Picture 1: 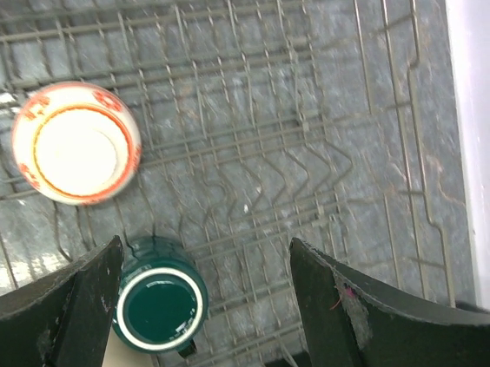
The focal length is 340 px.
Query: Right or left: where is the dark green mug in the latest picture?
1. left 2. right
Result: 1
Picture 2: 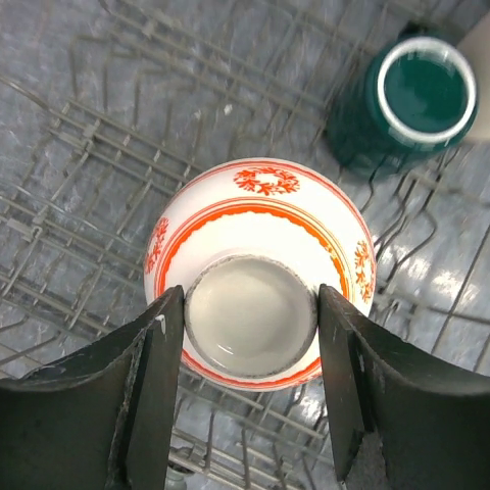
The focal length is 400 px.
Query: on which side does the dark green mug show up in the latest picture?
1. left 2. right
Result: 2
